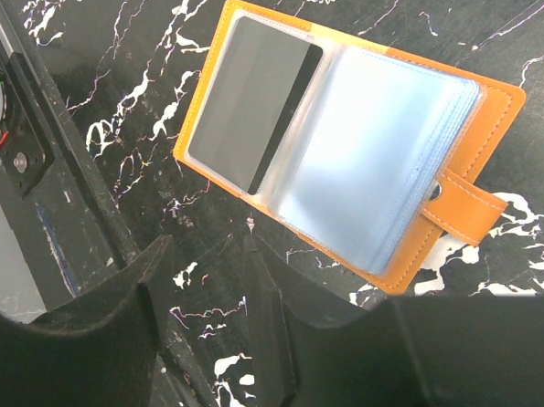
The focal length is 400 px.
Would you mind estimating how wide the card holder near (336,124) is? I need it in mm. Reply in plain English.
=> Probably around 100 mm.
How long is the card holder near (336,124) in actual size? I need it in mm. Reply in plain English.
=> 171 mm, roughly.
